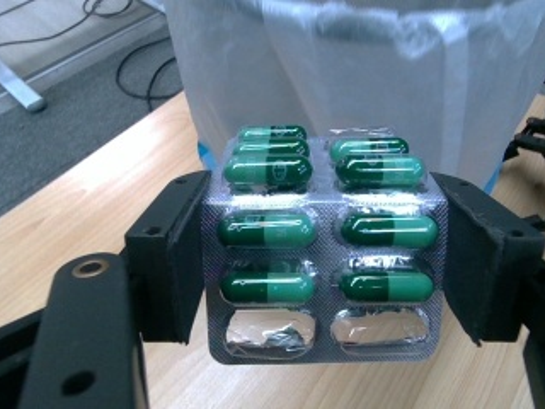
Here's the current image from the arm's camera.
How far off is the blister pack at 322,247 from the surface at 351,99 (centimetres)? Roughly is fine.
Best guess: 9cm.

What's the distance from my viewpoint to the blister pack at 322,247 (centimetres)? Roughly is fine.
The blister pack at 322,247 sits about 8cm away.

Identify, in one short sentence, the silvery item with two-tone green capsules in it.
It is a blister pack of capsules.

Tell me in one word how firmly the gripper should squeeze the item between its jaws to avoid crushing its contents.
Gently

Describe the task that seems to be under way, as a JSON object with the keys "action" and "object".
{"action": "grasping and holding", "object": "blister pack of green capsules"}

